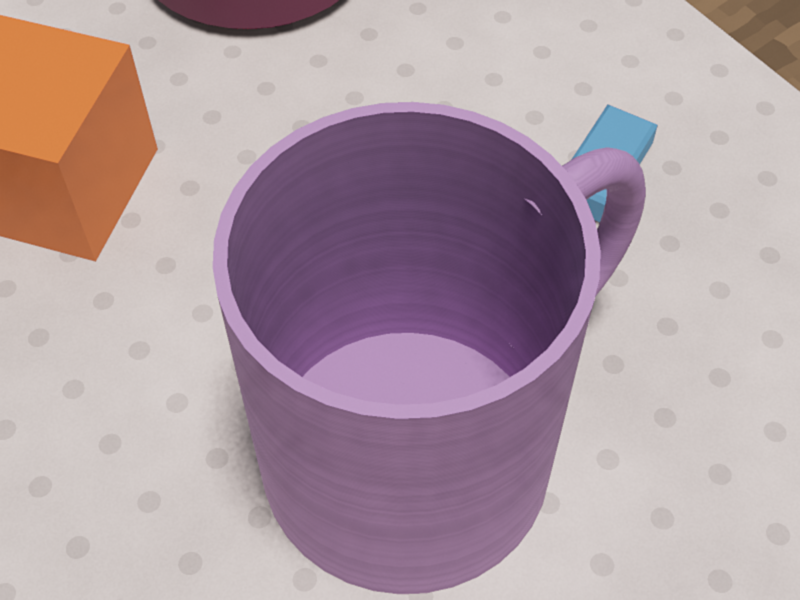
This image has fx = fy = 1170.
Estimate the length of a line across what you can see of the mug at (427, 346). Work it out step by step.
Real span ≈ 8.2 cm
Edges: (213, 273), (569, 395)
Span in the image = √((569 − 213)² + (395 − 273)²) = 376 px
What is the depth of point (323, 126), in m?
0.263
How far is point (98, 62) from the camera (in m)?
0.346
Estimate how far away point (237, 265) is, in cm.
25.8
